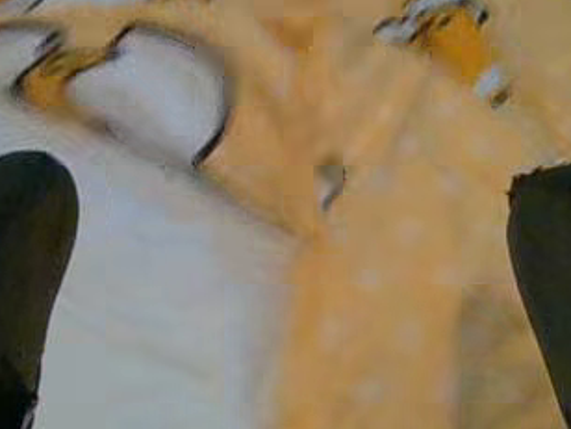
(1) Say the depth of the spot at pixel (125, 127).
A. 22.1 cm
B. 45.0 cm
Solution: B
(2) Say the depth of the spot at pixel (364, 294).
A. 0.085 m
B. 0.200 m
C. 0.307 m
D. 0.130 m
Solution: C
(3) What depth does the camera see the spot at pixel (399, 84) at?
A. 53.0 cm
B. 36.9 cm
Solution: B
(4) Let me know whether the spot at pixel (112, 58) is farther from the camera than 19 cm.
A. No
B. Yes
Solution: B
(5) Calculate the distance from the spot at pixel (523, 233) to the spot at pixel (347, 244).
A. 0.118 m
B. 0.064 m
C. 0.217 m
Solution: C
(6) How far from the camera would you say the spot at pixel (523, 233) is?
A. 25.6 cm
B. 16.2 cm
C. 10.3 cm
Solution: C
